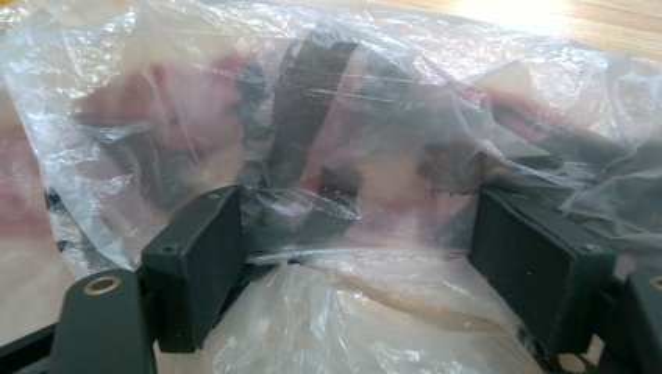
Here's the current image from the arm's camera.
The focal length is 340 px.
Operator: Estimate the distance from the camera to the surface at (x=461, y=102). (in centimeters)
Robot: roughly 8.3 centimeters
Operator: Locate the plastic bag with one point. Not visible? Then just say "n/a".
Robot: (x=328, y=94)
